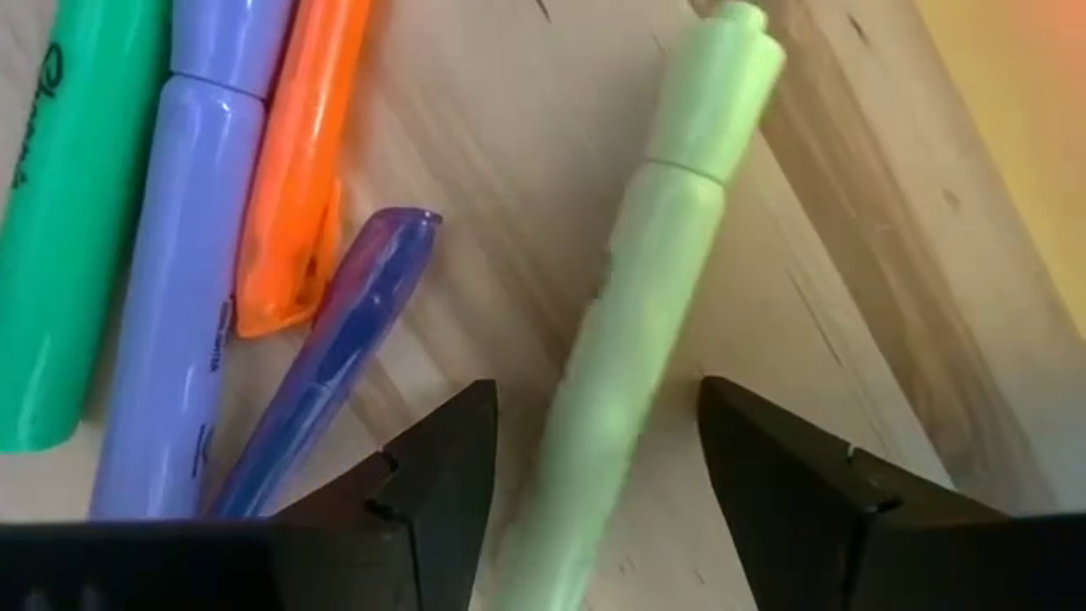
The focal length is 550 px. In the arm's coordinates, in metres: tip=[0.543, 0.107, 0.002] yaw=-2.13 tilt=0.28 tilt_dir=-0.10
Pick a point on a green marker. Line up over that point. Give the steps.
Green marker: at (730, 58)
Going straight down, the gripper lands at: (597, 401)
Gap right in the image ≈ 0.020 m
Gap up in the image ≈ 0.060 m
Image right, in the arm's axes = (cos(yaw), sin(yaw)) = (cos(-2.13), sin(-2.13)) = (-0.531, -0.848)
Image up, in the arm's axes = (-sin(yaw), cos(yaw)) = (0.848, -0.531)
Move = gap right · image right + gap up · image up = 0.020 · (-0.531, -0.848) + 0.060 · (0.848, -0.531) = (0.040, -0.049) m
Target = tip + move = (0.543, 0.107) + (0.040, -0.049) = (0.583, 0.058) m
Length of the move = √(0.040² + (-0.049)²) = 0.063 m
Lined up to begin with (within 0.02 m)? 0.063 ≥ 0.02, so no
